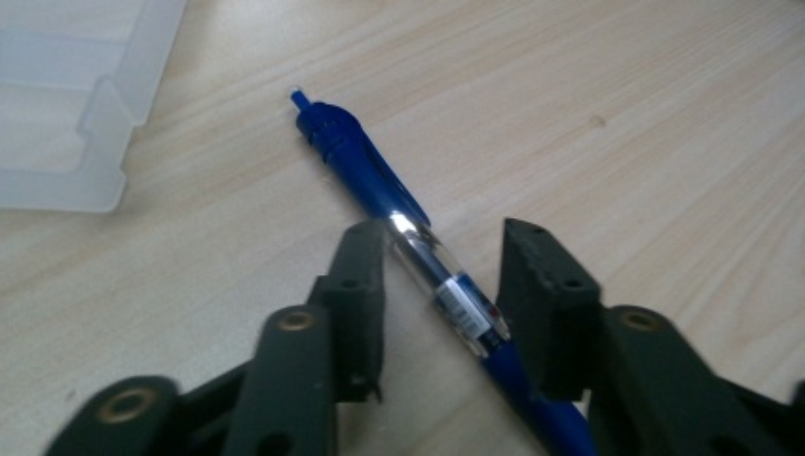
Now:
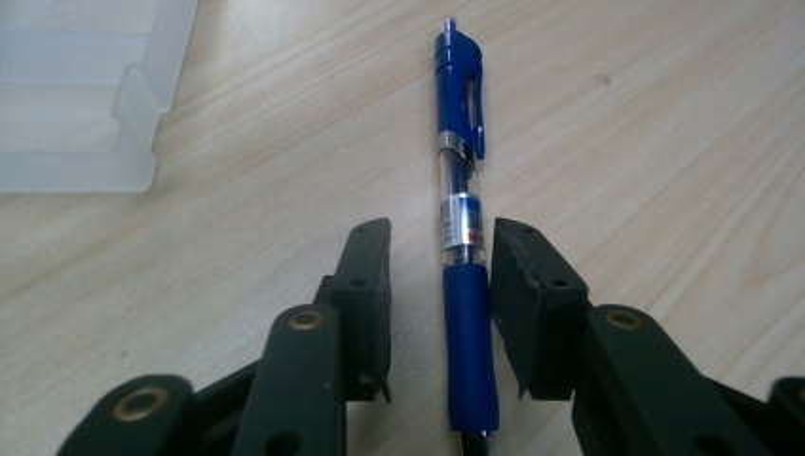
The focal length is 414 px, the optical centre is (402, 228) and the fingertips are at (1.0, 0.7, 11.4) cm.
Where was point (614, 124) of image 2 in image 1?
[607, 169]
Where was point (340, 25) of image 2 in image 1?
[335, 44]
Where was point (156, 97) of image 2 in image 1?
[130, 110]
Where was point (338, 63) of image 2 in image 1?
[330, 84]
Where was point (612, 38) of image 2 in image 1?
[609, 79]
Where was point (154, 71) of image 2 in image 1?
[129, 83]
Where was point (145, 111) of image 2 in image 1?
[115, 127]
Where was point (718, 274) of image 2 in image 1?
[703, 332]
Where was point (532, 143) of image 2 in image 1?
[523, 184]
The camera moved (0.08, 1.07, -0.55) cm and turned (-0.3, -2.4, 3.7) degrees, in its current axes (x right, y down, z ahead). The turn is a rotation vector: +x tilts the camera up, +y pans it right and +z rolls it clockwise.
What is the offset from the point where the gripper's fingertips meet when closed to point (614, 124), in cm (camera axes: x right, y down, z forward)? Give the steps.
Match in image 1: (607, 169)
Lens distortion: small
Corrected for the turn = (607, 169) rotated by (0.3, 2.4, -3.7) degrees = (625, 151)
Shift in y = 151 − 124 = 27 px
Pixels from centre = 151 − 228 = -77 px
Depth = (focal length × move down − pixels from centre × move ahead) ÷ shift = (414 × 1.07 − (-77) × (-0.55)) ÷ 27 = (442.98 − 42.35) ÷ 27 = 400.63 ÷ 27 = 14.8 cm
Right of the camera = (x − centre x) × depth ÷ focal length = (614 − 402) × 14.8 ÷ 414 = 7.6 cm
Down from the camera = (y − centre y) × depth ÷ focal length = (124 − 228) × 14.8 ÷ 414 = -3.7 cm
Offset = (right, down, depth) − fingertips = (7.6, -3.7, 14.8) − (1.0, 0.7, 11.4) = (6.6, -4.4, 3.4) cm
Between the fingers? no
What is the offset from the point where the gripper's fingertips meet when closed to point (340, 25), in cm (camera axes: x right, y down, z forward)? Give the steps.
Match in image 1: (335, 44)
Lens distortion: small
Corrected for the turn = (335, 44) rotated by (0.3, 2.4, -3.7) degrees = (341, 47)
Shift in y = 47 − 25 = 22 px
Pixels from centre = 47 − 228 = -181 px
Depth = (focal length × move down − pixels from centre × move ahead) ÷ shift = (414 × 1.07 − (-181) × (-0.55)) ÷ 22 = (442.98 − 99.55) ÷ 22 = 343.43 ÷ 22 = 15.6 cm
Right of the camera = (x − centre x) × depth ÷ focal length = (340 − 402) × 15.6 ÷ 414 = -2.3 cm
Down from the camera = (y − centre y) × depth ÷ focal length = (25 − 228) × 15.6 ÷ 414 = -7.6 cm
Offset = (right, down, depth) − fingertips = (-2.3, -7.6, 15.6) − (1.0, 0.7, 11.4) = (-3.3, -8.3, 4.2) cm
Between the fingers? no
